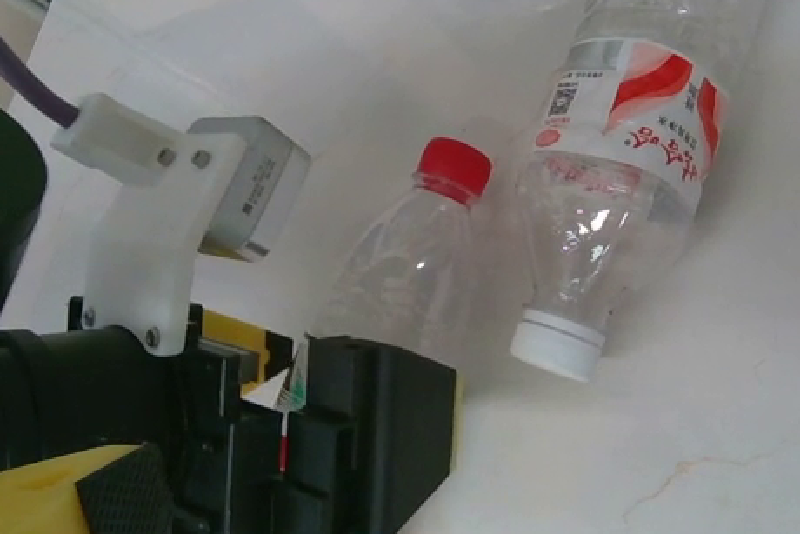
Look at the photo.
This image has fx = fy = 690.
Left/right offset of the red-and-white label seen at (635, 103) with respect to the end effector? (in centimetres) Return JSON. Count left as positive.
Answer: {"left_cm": -4.7}
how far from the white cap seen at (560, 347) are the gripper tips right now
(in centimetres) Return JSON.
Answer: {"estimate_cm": 14.7}
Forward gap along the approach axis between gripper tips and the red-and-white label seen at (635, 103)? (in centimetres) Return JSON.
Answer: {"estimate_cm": 16.4}
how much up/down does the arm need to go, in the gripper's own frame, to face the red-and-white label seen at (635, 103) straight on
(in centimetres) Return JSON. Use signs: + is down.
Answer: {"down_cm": -0.8}
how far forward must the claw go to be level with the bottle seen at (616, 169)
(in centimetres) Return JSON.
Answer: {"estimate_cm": 14.9}
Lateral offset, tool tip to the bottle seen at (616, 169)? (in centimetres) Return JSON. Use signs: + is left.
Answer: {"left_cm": -4.0}
